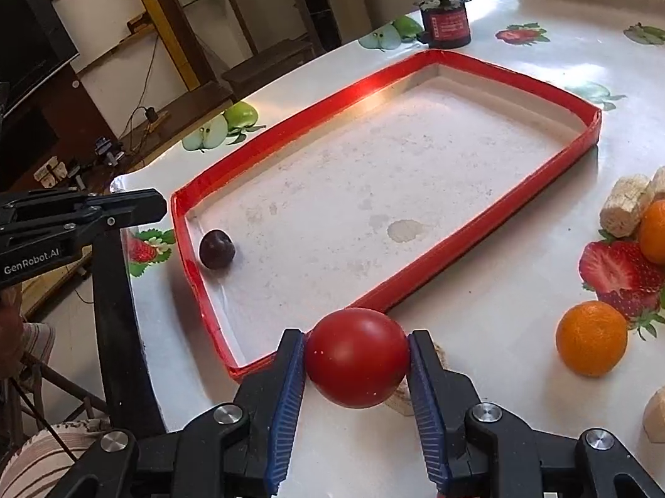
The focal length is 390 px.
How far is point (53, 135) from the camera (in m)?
1.543
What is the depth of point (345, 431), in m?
0.172
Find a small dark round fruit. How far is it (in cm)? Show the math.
Pixel: (216, 249)
Edge pixels: (216, 229), (216, 269)
Apparent span = 269 - 229 = 40 px
Physical span: about 2.8 cm
Distance = focal length * physical span / apparent span = 390 * 2.8 / 40 = 27.3 cm
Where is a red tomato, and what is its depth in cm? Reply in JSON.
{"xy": [355, 351], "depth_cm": 10.4}
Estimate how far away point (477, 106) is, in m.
0.316
